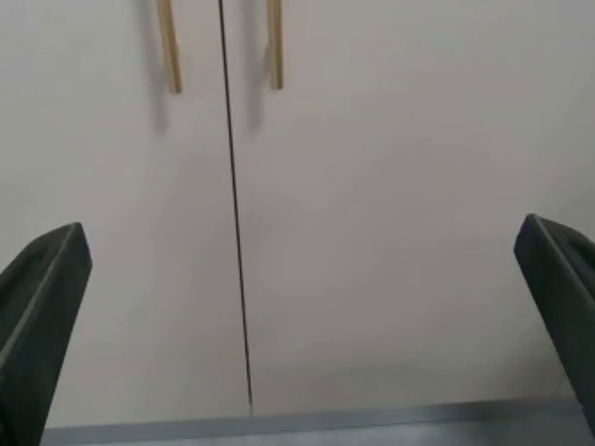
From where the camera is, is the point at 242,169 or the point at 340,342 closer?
the point at 242,169

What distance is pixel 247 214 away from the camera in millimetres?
551

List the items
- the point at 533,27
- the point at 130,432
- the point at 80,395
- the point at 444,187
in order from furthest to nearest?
the point at 130,432, the point at 80,395, the point at 444,187, the point at 533,27

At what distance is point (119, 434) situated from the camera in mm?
767

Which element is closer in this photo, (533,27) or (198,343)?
(533,27)

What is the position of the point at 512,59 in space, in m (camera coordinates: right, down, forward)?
(0.177, -0.135, 0.501)

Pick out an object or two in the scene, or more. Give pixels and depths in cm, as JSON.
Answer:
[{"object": "cabinet doors", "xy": [221, 171], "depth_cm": 52.2}]

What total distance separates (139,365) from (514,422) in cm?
53.7

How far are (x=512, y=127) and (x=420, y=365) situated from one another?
1.027ft

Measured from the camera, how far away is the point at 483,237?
1.990ft

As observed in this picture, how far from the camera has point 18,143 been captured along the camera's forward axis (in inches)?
18.85

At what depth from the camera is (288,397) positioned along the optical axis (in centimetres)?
71.3

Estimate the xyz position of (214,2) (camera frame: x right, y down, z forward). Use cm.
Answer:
(-6.4, -16.5, 44.2)

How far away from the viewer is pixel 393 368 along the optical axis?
2.317 ft

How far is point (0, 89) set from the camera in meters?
0.453

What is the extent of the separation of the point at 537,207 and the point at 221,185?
1.032ft

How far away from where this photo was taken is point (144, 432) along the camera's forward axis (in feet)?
2.525

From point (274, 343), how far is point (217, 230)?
172 mm
